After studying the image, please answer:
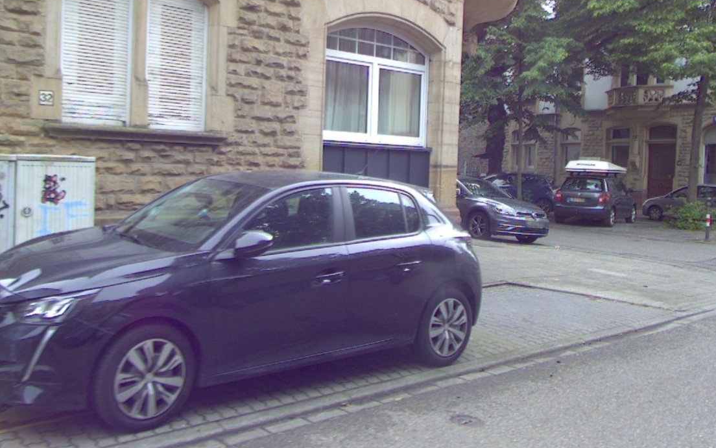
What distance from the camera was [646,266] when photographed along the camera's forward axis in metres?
11.2

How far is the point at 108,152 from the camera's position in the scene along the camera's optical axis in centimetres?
650

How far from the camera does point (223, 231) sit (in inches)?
154

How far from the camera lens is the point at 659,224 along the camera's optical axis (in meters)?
19.1

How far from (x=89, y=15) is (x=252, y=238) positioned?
3.99 m

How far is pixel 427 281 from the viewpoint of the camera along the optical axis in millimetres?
5190

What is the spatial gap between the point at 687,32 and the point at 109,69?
54.2 ft

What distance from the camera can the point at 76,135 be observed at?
6.29 m

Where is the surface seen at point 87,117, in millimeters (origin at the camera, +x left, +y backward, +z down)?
(2905, -6512, -1093)

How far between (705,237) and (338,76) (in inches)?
420

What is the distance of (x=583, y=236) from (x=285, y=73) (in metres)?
10.4

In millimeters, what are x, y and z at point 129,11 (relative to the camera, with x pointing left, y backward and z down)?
(2511, -6634, -2242)

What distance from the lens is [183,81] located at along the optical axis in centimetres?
721

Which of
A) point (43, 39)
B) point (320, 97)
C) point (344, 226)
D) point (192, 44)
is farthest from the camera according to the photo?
point (320, 97)

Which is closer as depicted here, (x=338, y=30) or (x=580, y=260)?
(x=338, y=30)

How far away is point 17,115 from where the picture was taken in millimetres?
5866

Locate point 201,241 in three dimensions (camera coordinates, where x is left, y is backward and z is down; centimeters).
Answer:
(96, -382, 10)

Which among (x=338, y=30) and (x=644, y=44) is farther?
(x=644, y=44)

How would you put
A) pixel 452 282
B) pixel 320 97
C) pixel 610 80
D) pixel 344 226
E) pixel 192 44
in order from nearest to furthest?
pixel 344 226 < pixel 452 282 < pixel 192 44 < pixel 320 97 < pixel 610 80

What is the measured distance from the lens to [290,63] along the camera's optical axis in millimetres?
8047

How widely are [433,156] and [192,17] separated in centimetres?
448

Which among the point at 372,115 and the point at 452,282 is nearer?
the point at 452,282

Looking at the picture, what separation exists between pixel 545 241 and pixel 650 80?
768 inches
